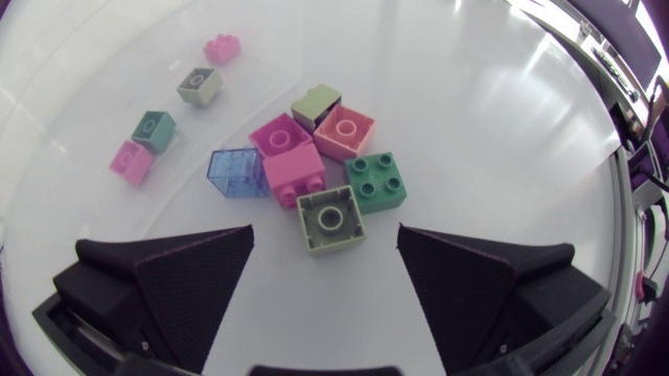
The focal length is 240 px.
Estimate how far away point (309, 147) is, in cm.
13.6
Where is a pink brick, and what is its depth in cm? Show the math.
Pixel: (294, 168)
Edge pixels: (270, 185), (323, 166)
Apparent size = sqrt((323 - 270)^2 + (185 - 166)^2) = 56 px
True size: about 3.1 cm
Distance from the camera = focal length * true size / apparent size = 240 * 3.1 / 56 = 13.3 cm
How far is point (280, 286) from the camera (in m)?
0.127
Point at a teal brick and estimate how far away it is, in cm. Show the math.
Pixel: (372, 177)
Edge pixels: (352, 187), (400, 176)
Apparent size = sqrt((400 - 352)^2 + (187 - 176)^2) = 49 px
True size: about 2.9 cm
Distance from the camera = focal length * true size / apparent size = 240 * 2.9 / 49 = 14.2 cm
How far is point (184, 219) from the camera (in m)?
0.147
